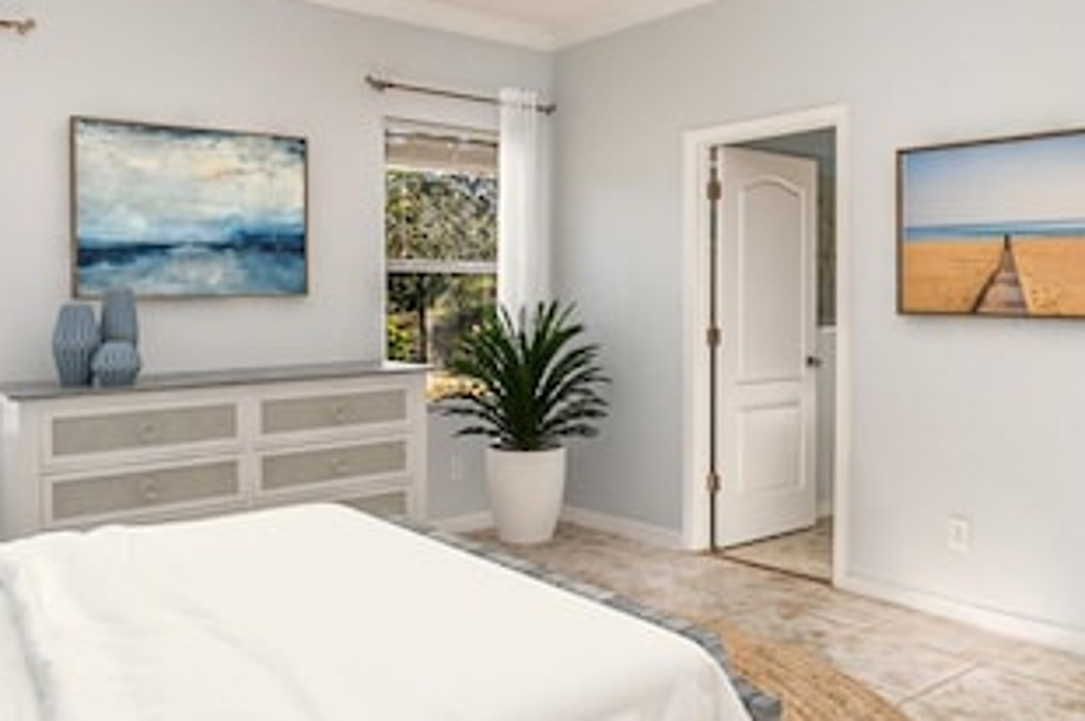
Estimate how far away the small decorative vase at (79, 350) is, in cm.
391.6
